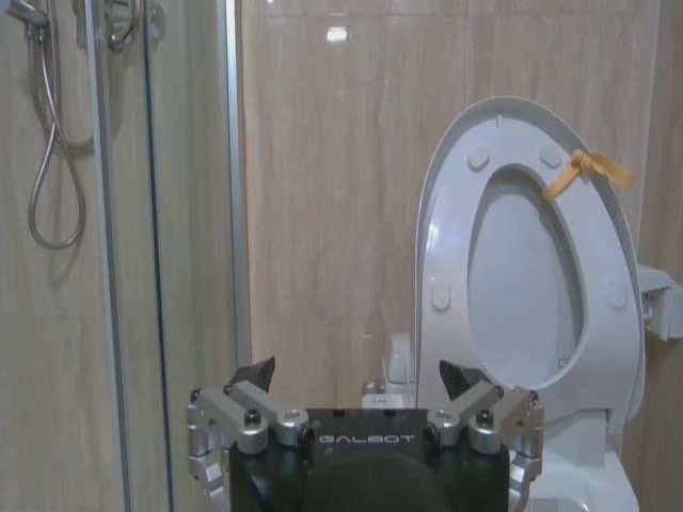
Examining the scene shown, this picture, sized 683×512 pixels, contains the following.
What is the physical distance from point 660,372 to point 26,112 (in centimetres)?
176.0

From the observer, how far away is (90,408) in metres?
0.99

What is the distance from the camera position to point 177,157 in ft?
2.17

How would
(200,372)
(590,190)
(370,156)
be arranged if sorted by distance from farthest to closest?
1. (370,156)
2. (200,372)
3. (590,190)

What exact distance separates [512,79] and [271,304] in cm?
79.2

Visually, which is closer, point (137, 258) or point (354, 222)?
point (137, 258)

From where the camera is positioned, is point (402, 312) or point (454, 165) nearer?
point (454, 165)

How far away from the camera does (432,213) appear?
0.65m

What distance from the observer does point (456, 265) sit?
62.7cm

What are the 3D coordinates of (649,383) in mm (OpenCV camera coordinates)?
(814, 245, 907)

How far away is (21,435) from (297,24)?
115.9cm

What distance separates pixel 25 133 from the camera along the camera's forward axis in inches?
37.18

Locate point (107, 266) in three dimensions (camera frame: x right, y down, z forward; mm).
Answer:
(-348, 6, 508)

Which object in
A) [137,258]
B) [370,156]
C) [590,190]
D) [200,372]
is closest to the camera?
[137,258]

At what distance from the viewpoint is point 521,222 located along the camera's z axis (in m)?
0.67

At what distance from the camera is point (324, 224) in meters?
0.95

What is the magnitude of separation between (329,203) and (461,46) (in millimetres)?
463

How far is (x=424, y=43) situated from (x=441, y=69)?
0.223ft

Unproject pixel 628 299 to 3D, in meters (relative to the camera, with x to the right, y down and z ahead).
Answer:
(0.488, 0.049, 0.585)

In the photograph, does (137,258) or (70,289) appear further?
(70,289)

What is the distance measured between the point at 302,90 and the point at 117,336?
0.64 metres

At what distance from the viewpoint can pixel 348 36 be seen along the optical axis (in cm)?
89.9

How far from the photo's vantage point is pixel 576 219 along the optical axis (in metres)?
0.62
